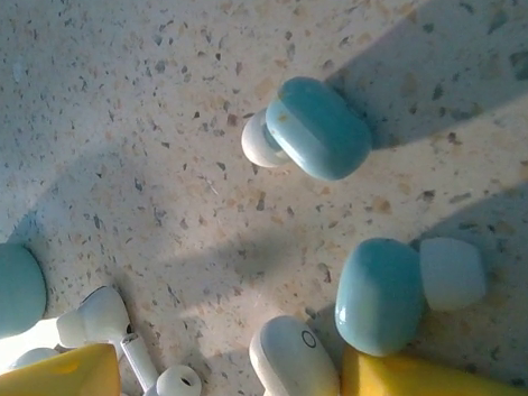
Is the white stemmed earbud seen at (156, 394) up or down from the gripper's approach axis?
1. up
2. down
2. down
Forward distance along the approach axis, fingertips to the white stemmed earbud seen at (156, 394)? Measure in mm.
18 mm
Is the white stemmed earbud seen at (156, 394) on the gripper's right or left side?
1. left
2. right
1. left
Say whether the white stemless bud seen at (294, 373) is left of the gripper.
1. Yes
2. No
2. No
